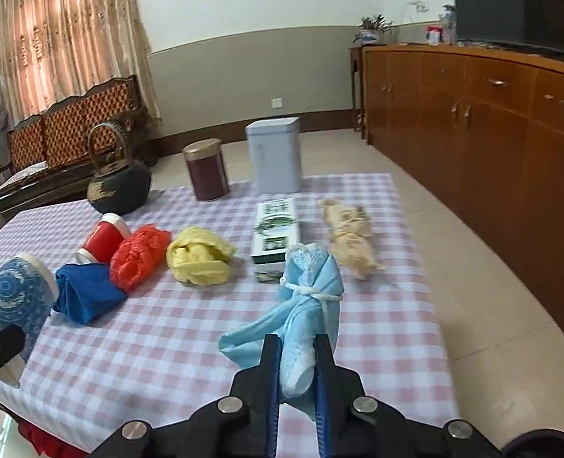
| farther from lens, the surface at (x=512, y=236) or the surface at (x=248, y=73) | surface at (x=248, y=73) |
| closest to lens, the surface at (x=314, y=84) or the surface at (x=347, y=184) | surface at (x=347, y=184) |
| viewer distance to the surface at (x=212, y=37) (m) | 2.20 |
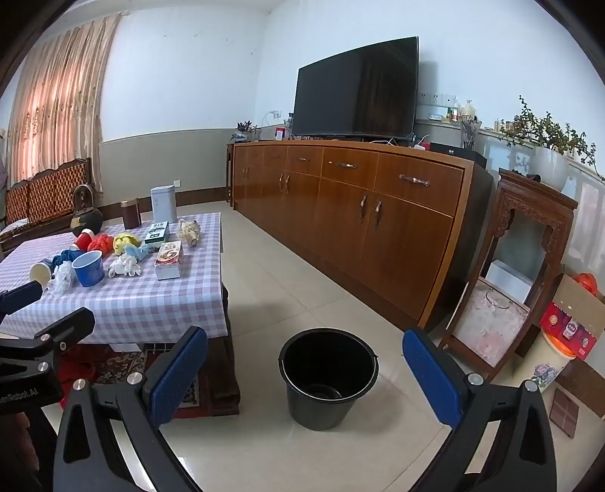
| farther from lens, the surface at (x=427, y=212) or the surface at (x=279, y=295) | surface at (x=279, y=295) |
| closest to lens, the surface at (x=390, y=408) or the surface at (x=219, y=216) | surface at (x=390, y=408) |
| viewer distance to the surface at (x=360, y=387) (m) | 0.55 |
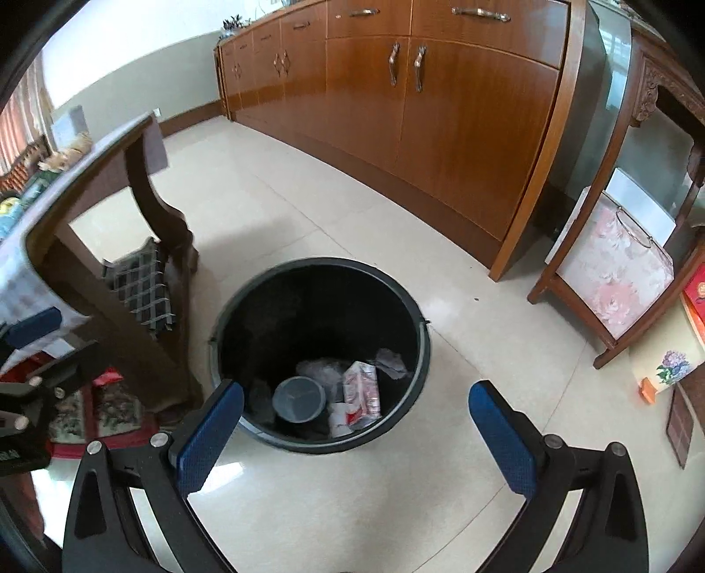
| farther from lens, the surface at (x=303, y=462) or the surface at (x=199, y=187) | surface at (x=199, y=187) |
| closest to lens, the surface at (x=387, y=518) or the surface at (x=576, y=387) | surface at (x=387, y=518) |
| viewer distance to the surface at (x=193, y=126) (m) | 1.83 |
